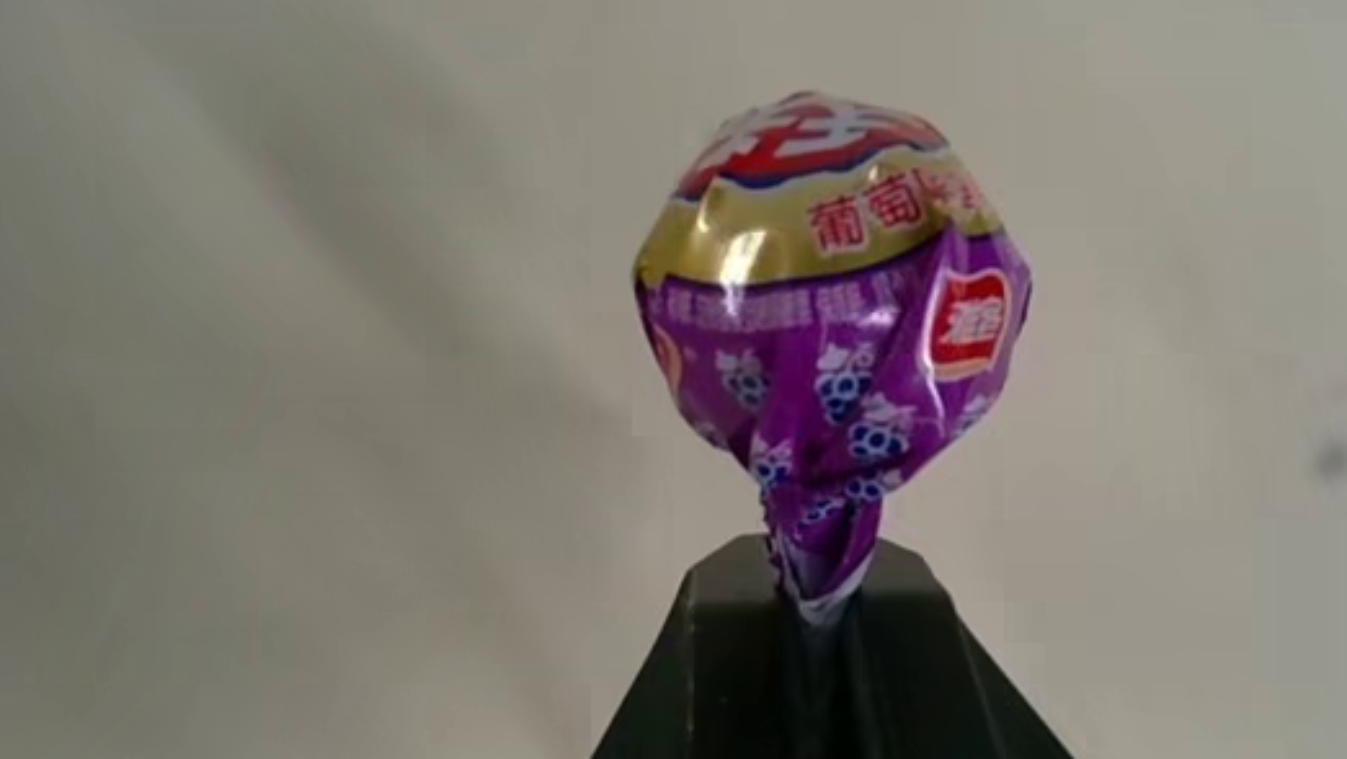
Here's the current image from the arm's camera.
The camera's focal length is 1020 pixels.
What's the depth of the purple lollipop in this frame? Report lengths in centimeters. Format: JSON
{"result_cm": 7.0}
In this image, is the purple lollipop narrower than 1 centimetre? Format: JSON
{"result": false}
